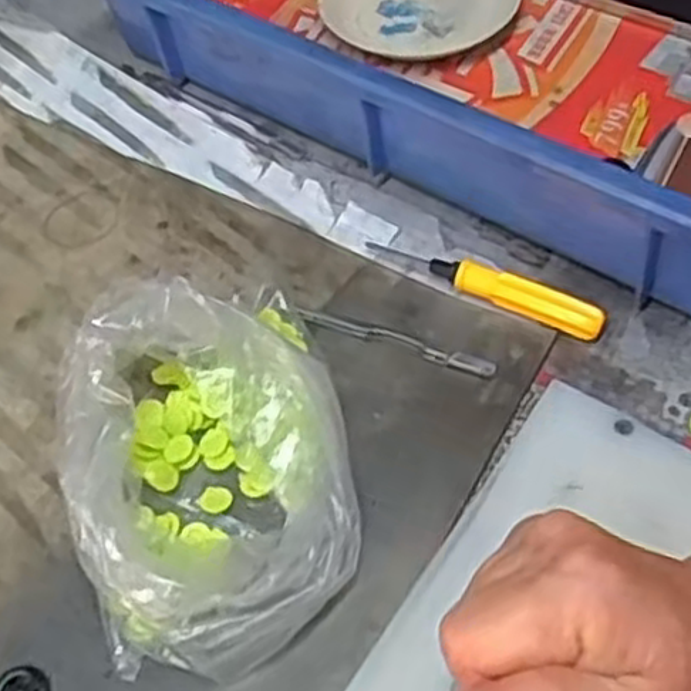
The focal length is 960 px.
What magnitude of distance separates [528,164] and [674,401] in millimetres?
116

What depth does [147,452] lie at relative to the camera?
411 millimetres

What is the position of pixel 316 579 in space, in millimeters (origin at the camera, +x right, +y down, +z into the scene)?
(-10, 83, 360)

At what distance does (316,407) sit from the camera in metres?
0.403

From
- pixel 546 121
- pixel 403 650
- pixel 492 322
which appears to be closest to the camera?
pixel 403 650

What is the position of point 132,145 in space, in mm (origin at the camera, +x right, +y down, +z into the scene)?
(-118, -112, 527)

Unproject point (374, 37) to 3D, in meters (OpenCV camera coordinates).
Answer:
(0.018, -0.184, 0.554)

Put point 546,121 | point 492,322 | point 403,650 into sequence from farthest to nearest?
1. point 546,121
2. point 492,322
3. point 403,650

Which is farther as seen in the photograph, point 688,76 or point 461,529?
point 688,76

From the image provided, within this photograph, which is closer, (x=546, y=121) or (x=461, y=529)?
(x=461, y=529)

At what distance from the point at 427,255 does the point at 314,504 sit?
14.2 cm

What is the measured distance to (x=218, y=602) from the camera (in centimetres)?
34.5

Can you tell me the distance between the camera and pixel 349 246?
0.474 m

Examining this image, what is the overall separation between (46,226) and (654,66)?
34.1 centimetres

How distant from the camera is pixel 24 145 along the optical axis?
53.2cm

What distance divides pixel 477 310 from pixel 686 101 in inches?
6.81

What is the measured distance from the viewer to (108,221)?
49.5 centimetres

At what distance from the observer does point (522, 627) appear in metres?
0.254

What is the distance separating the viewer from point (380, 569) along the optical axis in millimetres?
377

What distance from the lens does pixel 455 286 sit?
0.447 metres

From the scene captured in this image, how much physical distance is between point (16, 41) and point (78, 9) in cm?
5.4

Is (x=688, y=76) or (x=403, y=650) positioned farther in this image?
(x=688, y=76)

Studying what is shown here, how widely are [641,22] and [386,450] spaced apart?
11.86 inches
